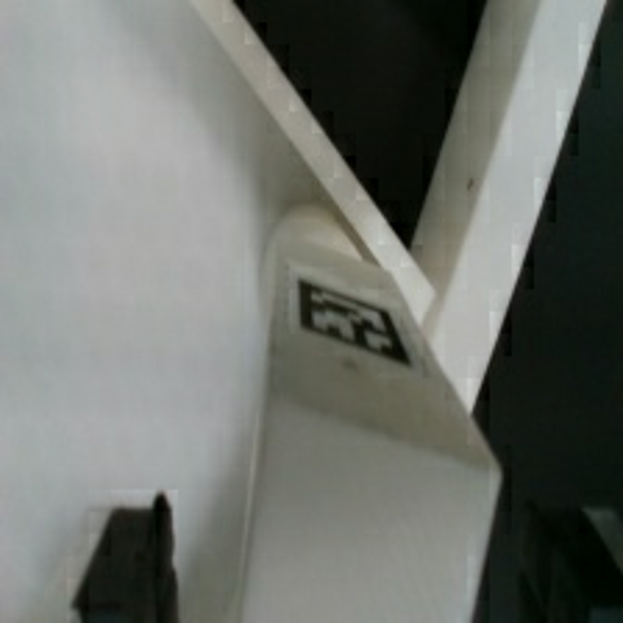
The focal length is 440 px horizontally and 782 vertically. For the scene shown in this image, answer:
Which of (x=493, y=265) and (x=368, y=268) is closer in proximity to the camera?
(x=368, y=268)

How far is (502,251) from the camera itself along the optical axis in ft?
0.446

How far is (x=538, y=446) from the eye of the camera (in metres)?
0.188

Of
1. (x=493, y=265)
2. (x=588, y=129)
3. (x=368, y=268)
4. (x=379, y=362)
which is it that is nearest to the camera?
(x=379, y=362)

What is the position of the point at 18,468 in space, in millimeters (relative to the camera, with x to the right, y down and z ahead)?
(-98, 30, 144)

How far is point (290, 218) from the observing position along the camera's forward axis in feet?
0.480

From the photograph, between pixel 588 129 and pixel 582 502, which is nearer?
pixel 588 129

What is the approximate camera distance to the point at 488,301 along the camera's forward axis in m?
0.138

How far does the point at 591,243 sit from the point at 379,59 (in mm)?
99

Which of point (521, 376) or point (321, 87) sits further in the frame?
point (521, 376)

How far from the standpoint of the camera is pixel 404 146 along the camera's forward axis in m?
0.154

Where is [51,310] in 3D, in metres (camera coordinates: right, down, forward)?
(-0.083, 0.001, 0.138)

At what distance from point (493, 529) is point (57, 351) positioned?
0.173 metres

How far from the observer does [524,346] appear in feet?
0.584

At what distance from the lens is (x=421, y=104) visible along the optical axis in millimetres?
153

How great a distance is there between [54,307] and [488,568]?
179 mm

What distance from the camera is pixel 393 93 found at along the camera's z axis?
0.150 m

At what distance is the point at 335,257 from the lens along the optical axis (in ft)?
0.370

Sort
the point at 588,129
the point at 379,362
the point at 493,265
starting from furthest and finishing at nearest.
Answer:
1. the point at 588,129
2. the point at 493,265
3. the point at 379,362

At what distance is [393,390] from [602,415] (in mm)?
171

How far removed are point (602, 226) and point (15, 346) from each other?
214 millimetres

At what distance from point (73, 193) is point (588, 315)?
19.3 centimetres

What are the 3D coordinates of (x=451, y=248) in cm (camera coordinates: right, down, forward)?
(4.3, -1.0, 13.8)
